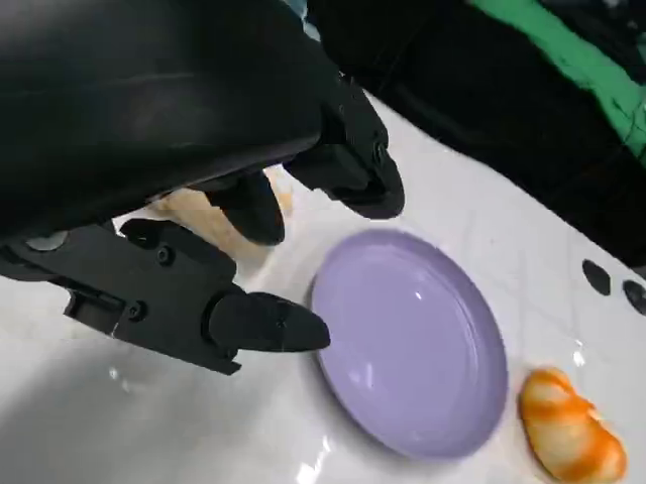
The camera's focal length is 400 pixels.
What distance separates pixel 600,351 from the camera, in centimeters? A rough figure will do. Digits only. 48
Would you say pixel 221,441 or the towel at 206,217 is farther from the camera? towel at 206,217
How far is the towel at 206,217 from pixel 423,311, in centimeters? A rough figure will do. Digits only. 21
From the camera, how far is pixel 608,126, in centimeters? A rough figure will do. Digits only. 73
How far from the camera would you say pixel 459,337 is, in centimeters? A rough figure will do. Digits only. 37
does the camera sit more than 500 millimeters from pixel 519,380 no
